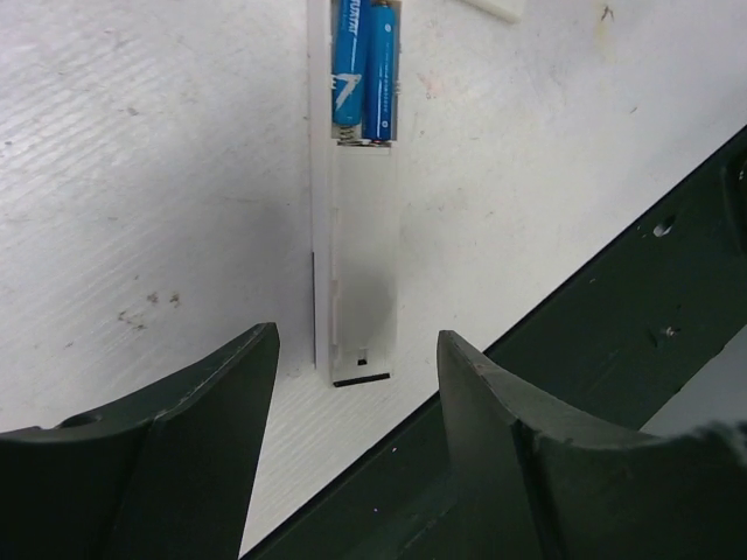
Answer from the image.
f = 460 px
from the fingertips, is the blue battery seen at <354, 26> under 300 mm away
yes

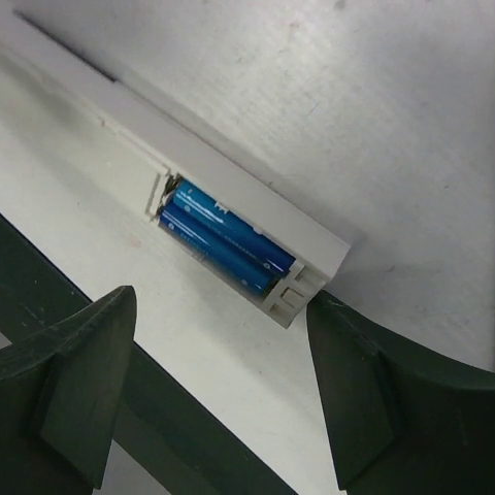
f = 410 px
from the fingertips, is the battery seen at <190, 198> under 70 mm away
yes

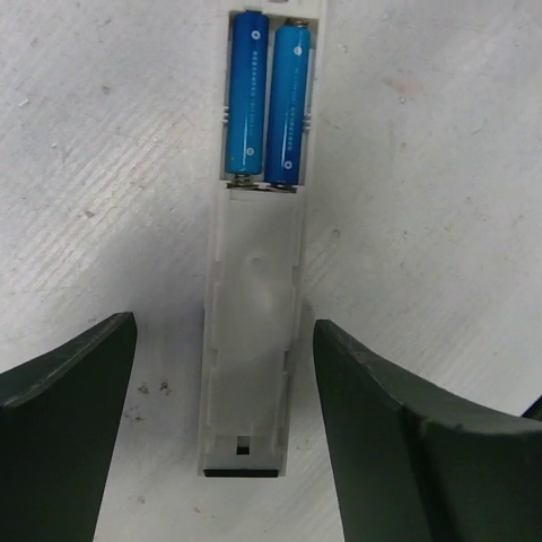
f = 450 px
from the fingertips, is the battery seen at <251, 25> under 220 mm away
yes

